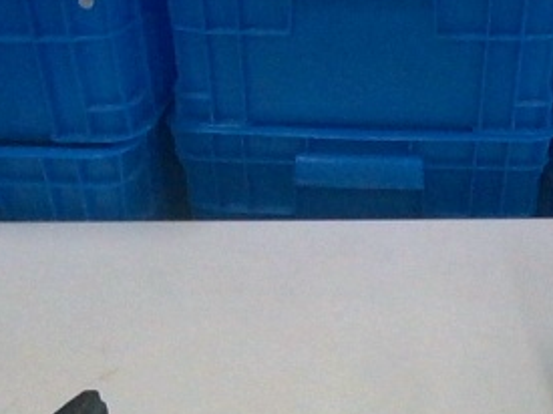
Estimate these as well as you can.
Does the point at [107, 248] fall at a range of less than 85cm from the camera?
yep
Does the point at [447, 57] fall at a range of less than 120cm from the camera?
yep
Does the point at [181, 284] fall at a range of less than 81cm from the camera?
yep
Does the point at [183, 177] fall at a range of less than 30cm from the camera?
nope
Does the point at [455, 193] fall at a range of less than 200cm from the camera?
yep
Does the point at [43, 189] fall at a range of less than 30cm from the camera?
nope
